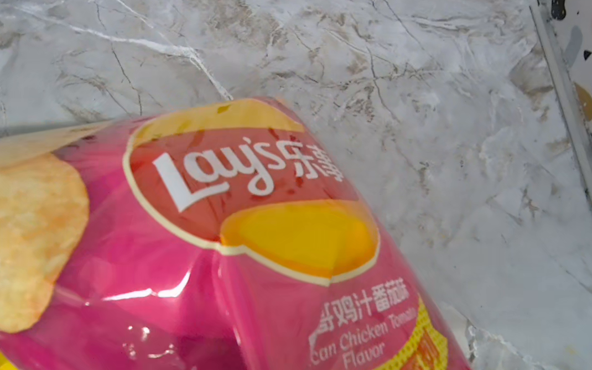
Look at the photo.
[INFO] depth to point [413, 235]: 14.3 inches.
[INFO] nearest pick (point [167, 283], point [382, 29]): Point [167, 283].
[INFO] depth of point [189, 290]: 4.0 inches.
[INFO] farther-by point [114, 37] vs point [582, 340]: 4.3 inches.
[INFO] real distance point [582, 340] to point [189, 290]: 15.1 inches.
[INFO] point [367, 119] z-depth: 16.3 inches.
